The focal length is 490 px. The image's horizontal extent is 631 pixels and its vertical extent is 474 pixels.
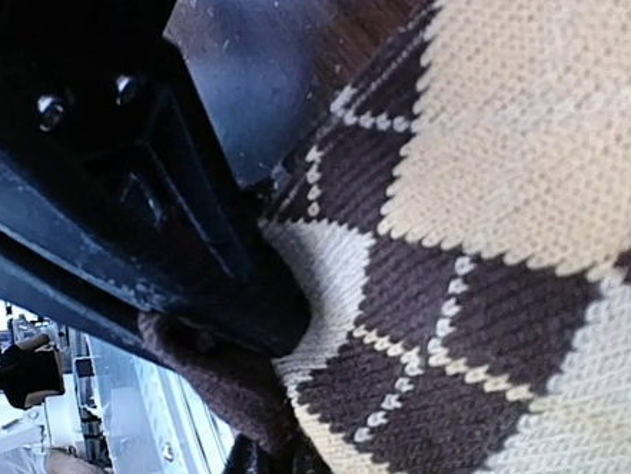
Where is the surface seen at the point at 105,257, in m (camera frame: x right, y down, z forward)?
(-0.035, 0.004, 0.076)

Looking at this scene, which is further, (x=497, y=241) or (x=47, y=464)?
(x=47, y=464)

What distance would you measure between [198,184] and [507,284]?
2.67 inches

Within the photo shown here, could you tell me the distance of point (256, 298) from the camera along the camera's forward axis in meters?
0.09

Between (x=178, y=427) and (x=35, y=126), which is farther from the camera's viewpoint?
(x=178, y=427)

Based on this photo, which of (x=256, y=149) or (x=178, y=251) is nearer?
(x=178, y=251)

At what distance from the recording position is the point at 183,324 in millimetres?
87

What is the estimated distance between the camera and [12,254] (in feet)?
0.27

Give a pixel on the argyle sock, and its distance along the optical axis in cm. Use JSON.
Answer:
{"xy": [527, 209], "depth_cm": 5.4}

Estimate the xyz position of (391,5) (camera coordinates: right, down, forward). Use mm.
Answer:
(13, -38, 73)

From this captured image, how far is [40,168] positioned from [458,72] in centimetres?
6.5

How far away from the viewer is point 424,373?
6.9cm

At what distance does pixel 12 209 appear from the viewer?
0.07 metres

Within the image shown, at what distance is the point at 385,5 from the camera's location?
0.243 feet

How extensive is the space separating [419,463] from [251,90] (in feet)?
0.31

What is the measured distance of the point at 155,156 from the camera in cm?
11.1

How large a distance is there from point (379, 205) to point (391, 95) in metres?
0.02

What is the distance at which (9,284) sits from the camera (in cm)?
8.5
